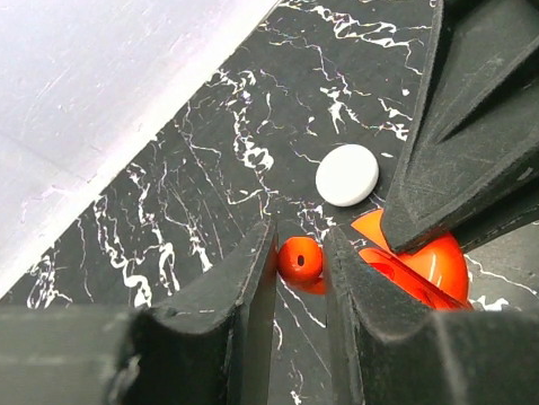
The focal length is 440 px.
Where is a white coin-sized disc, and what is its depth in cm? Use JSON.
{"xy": [347, 174], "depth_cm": 33.2}
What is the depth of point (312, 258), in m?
0.144
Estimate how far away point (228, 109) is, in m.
0.489
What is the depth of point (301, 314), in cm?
31.2
